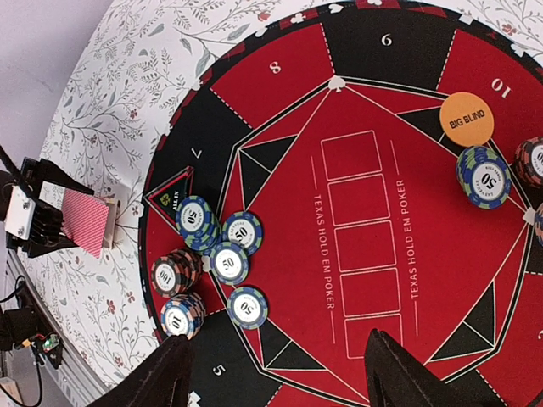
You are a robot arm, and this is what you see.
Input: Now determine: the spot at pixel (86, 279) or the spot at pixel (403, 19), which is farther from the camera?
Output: spot at pixel (86, 279)
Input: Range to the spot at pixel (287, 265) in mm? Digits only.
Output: 237
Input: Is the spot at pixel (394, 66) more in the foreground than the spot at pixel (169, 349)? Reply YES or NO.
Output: NO
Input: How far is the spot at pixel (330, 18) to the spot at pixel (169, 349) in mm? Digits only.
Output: 301
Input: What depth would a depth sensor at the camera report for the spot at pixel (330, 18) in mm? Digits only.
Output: 248
